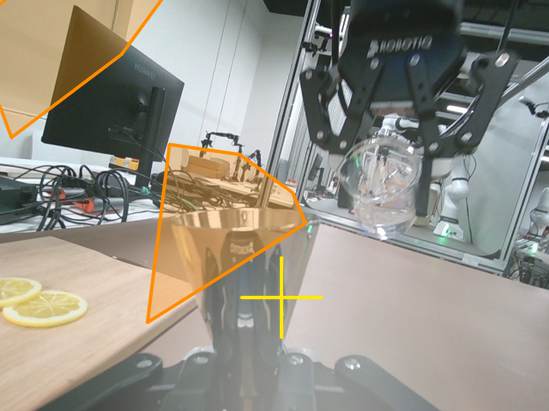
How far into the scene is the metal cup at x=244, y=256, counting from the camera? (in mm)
92 mm
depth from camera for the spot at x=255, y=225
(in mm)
144 mm
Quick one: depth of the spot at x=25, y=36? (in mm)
2122 mm
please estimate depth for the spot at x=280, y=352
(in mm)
107 mm
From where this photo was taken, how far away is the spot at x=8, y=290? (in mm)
284 mm
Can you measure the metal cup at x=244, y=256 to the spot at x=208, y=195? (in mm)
1162 mm
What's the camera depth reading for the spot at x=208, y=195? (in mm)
1225 mm
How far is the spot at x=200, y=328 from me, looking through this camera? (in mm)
348 mm
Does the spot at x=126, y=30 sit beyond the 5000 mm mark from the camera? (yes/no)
No
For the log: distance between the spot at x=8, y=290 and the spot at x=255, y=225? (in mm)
270 mm
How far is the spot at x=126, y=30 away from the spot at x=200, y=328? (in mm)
3090 mm
